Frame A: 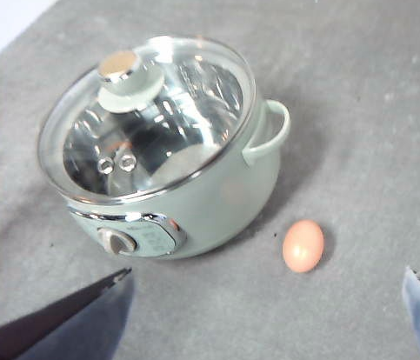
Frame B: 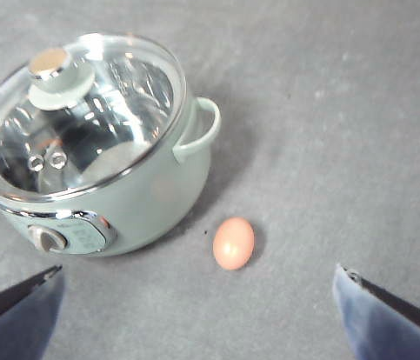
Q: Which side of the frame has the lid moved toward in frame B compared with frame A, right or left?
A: Left.
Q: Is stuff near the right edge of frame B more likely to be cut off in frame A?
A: Yes.
